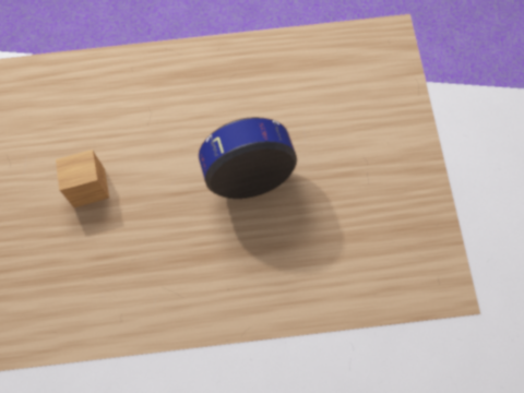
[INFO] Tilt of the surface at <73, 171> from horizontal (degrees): 0
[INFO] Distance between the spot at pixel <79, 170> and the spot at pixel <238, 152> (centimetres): 16.3
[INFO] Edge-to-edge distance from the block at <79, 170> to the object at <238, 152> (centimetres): 9.5
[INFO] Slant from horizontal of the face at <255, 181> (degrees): 90
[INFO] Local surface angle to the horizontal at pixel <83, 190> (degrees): 89
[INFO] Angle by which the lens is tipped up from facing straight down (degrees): 30
